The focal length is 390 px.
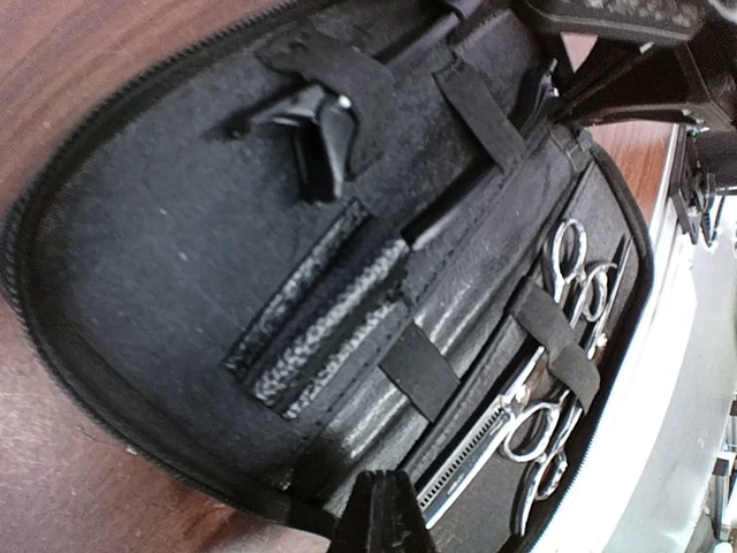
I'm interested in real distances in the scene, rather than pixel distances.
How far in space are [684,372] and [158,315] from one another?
0.389m

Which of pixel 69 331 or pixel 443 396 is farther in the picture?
pixel 443 396

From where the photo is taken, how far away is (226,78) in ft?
0.257

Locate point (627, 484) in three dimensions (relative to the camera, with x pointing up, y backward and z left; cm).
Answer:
(-14.0, -21.4, -17.8)

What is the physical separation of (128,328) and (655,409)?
0.322 meters

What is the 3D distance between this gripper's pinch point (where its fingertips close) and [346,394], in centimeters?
2.8

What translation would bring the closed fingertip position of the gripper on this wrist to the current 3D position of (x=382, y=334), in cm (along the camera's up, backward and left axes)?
(4.1, -0.8, 0.0)

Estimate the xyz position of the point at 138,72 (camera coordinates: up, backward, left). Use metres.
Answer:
(0.060, -0.082, 0.067)

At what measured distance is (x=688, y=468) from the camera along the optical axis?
1.015 feet

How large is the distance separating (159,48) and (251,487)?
0.405 ft

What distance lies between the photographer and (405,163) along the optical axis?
0.104 metres

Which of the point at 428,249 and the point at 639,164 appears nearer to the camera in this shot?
the point at 428,249

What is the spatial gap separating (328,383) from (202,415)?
3.2 centimetres

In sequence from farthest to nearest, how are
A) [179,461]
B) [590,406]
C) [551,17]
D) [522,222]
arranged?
1. [590,406]
2. [522,222]
3. [179,461]
4. [551,17]

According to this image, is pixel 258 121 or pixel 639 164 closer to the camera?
pixel 258 121

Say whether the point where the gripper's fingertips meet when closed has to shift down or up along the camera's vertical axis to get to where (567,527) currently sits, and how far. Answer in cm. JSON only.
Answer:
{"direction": "down", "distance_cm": 8.4}

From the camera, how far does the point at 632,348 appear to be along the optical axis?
0.688 feet

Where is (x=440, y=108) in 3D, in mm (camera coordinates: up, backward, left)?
(55, -109, -19)

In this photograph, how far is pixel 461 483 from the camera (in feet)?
0.392

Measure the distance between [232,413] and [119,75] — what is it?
96 millimetres

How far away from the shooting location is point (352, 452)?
0.101 meters

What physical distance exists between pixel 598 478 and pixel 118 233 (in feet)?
0.845

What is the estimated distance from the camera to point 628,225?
190mm

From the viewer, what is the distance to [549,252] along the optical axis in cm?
14.5

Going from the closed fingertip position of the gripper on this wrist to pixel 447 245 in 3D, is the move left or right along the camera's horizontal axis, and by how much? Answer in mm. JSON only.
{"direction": "right", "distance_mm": 19}

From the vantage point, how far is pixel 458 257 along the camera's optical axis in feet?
0.382

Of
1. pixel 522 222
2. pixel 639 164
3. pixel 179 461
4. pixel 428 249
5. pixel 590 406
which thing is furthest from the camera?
pixel 639 164
